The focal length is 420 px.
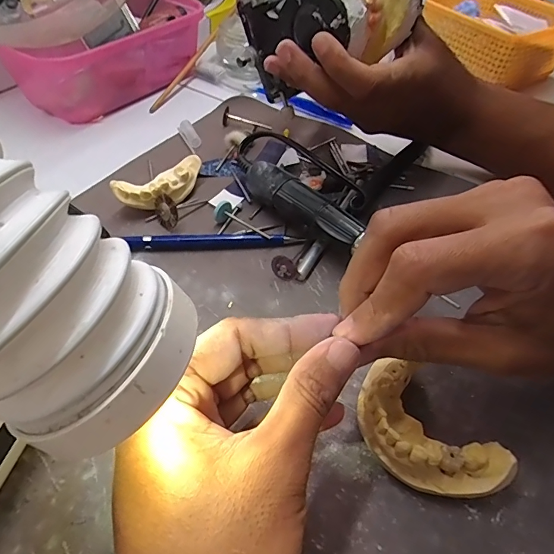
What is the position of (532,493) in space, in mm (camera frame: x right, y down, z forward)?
(122, 103, 198)

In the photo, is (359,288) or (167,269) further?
(167,269)

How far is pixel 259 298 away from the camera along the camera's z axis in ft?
0.87

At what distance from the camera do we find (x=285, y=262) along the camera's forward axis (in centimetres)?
26.5

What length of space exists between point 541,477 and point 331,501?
0.344 feet

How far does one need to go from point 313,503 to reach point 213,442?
0.273 ft

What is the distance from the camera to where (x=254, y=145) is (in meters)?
0.37

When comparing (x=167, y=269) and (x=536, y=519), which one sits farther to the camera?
(x=167, y=269)

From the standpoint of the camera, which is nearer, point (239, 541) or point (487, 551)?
point (239, 541)

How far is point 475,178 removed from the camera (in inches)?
14.66

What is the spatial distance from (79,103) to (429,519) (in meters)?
0.41

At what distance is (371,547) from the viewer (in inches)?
7.08

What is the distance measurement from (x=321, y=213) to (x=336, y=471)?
153mm

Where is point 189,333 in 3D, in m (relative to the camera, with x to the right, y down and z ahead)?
(-0.027, 0.017, 0.128)

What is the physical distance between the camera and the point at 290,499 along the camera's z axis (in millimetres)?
123

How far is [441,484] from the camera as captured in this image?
0.19 metres

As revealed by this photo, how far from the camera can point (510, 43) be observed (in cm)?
41.8

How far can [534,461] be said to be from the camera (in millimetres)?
208

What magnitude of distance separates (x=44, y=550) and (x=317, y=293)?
0.614ft

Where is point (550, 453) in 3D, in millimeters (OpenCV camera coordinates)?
(139, 90, 211)

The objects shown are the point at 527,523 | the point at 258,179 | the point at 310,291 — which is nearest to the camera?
the point at 527,523

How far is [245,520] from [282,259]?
0.556ft

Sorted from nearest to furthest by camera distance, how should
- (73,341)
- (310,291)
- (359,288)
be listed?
(73,341) → (359,288) → (310,291)
